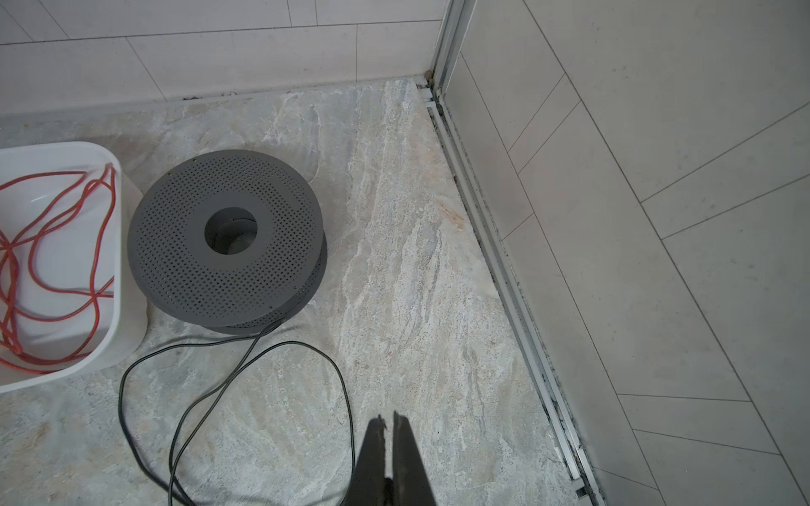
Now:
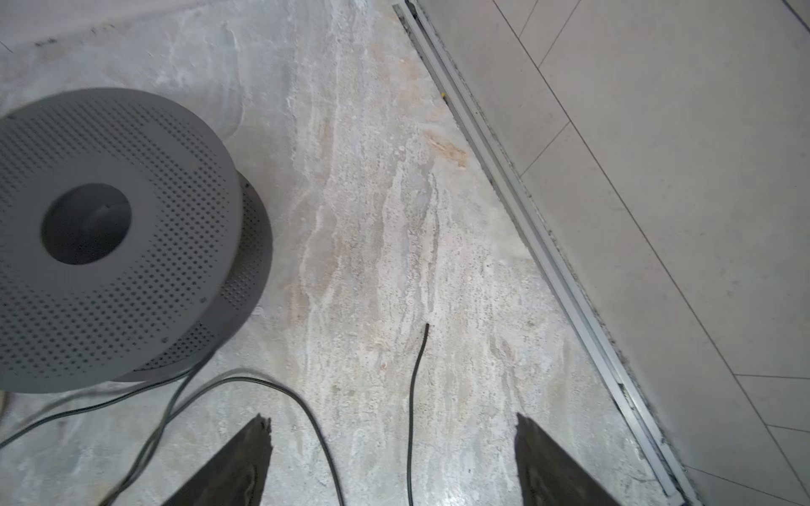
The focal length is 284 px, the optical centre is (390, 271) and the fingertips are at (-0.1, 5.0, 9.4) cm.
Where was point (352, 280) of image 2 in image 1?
[377, 292]
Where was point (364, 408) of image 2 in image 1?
[373, 378]
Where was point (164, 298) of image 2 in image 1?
[273, 282]
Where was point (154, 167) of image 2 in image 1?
[274, 203]
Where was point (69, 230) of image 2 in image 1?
[214, 231]
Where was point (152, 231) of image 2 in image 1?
[269, 241]
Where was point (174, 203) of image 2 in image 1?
[283, 227]
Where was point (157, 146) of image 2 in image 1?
[277, 191]
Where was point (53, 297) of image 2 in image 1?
[210, 271]
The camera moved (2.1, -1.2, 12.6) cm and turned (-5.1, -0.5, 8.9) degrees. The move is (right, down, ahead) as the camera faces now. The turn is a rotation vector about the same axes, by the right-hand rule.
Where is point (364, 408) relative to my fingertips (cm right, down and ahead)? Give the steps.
Match in image 1: (373, 378)
Lens distortion: small
Without the rotation = (373, 378) rotated by (5.1, 0.5, -8.9) degrees = (390, 351)
Disparity in y = 351 - 408 = -57 px
Pixels from centre = 351 - 271 = 80 px
Depth = (focal length * move down - pixels from centre * move ahead) / disparity = (284 * (-1.2) - 80 * 12.6) / (-57) = (-340.8 - 1008) / (-57) = -1348.8 / (-57) = 23.7 cm
Right of the camera: about -2.1 cm
Down from the camera: about 10.6 cm
From the fingertips = (right, down, depth) - fingertips = (-2.1, 10.6, 23.7) - (-0.1, 5.0, 9.4) = (-2.0, 5.6, 14.3) cm
Between the fingers? no
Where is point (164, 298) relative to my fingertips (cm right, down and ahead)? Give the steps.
Match in image 1: (273, 282)
Lens distortion: small
Without the rotation = (273, 282) rotated by (5.1, 0.5, -8.9) degrees = (277, 274)
Disparity in x = 277 - 164 = 113 px
Pixels from centre = 277 - 390 = -113 px
Depth = (focal length * move right - pixels from centre * move ahead) / disparity = (284 * 2.1 - (-113) * 12.6) / 113 = (596.4 - (-1423.8)) / 113 = 2020.2 / 113 = 17.9 cm
Right of the camera: about -14.2 cm
Down from the camera: about 1.5 cm
From the fingertips = (right, down, depth) - fingertips = (-14.2, 1.5, 17.9) - (-0.1, 5.0, 9.4) = (-14.1, -3.5, 8.5) cm
Between the fingers? no
